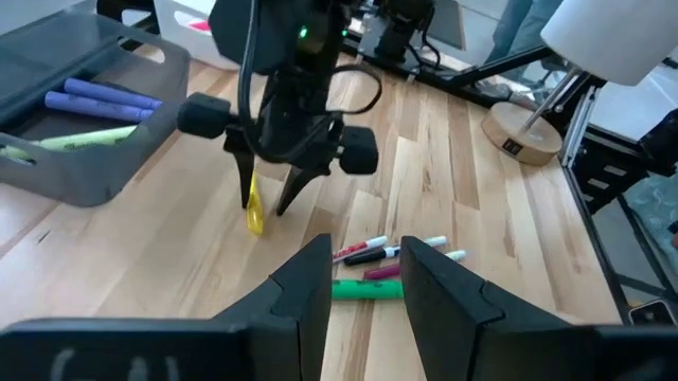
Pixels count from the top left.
In a horizontally mirrored copy of this shot, the red marker @ (375, 242) sits on which side of the yellow-green marker @ (81, 139), left or right?
A. left
B. right
Answer: A. left
From the camera's view, can you rule out the purple highlighter @ (78, 88) being to the right of the red marker @ (375, 242)?
A. no
B. yes
Answer: B. yes
To push the yellow-green marker @ (81, 139) away from the gripper, which side of it should your hand go on, left or right, as seen from the camera?
A. left
B. right
Answer: B. right
If you cut the photo in half but wanted to keep the purple highlighter @ (78, 88), which half would you throw away, right or left?
A. right
B. left
Answer: A. right
Which of the red marker @ (375, 242) or the yellow-green marker @ (81, 139) survives longer if the picture is cropped downward from its top?
A. the red marker
B. the yellow-green marker
Answer: A. the red marker
